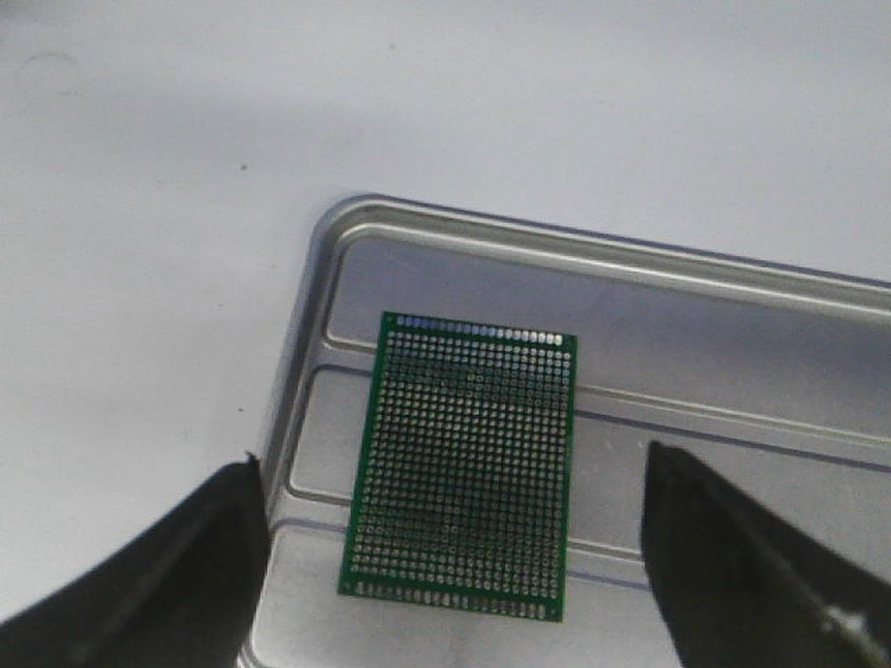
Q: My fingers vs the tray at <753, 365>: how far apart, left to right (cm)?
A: Right: 9.1 cm
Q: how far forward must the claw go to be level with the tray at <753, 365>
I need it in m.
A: 0.094 m
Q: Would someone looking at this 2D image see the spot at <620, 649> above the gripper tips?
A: No
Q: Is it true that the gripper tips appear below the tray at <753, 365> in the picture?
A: Yes
